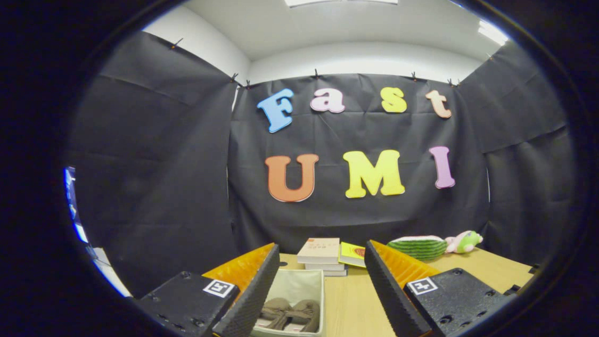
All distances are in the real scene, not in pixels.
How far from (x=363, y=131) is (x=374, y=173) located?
1.057ft

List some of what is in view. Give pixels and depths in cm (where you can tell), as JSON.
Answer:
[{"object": "wooden table", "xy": [354, 311]}, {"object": "watermelon plush", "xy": [418, 247], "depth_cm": 55.7}, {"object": "open storage box", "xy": [293, 290], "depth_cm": 38.0}]

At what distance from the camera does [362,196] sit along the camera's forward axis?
967mm

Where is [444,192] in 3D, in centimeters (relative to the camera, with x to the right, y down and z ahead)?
(93.7, 16.7, 83.4)

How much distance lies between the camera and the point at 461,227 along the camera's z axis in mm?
732

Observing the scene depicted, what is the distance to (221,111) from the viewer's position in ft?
3.763

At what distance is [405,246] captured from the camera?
60.3cm

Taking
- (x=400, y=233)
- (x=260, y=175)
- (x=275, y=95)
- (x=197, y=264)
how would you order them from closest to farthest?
(x=197, y=264) → (x=400, y=233) → (x=260, y=175) → (x=275, y=95)

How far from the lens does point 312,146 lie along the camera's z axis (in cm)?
110.3

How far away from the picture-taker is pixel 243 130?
47.24 inches

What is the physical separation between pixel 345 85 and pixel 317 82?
0.221 meters

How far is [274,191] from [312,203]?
0.826ft

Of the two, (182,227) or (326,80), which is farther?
(326,80)

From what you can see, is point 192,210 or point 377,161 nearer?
point 192,210

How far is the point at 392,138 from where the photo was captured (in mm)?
994

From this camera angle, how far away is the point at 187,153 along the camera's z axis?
0.887 m

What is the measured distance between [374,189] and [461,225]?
744 mm

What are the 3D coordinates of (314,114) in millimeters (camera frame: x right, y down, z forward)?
(94, -425, 1145)
